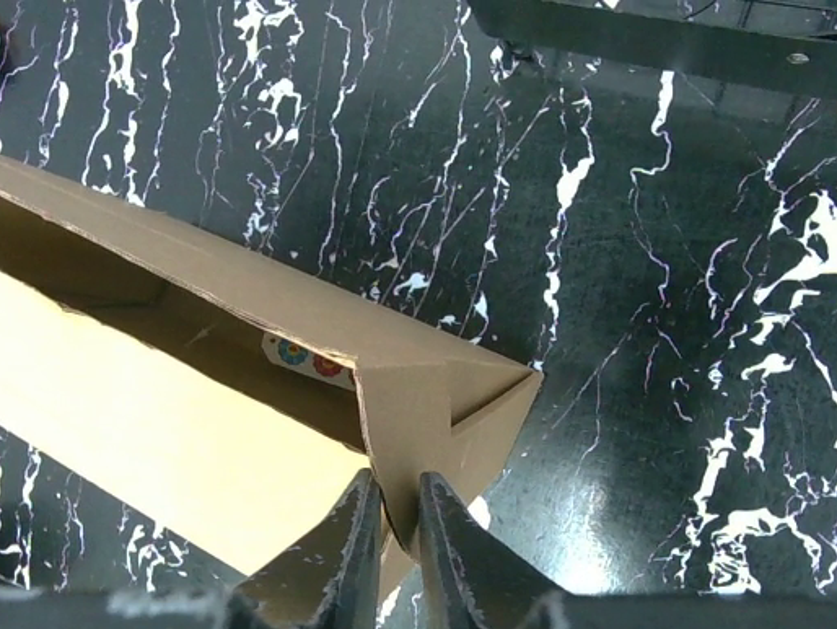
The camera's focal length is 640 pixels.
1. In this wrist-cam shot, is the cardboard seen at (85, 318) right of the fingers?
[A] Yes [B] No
B
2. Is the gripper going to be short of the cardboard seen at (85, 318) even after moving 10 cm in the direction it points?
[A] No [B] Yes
A
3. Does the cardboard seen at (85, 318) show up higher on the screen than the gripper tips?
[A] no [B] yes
B
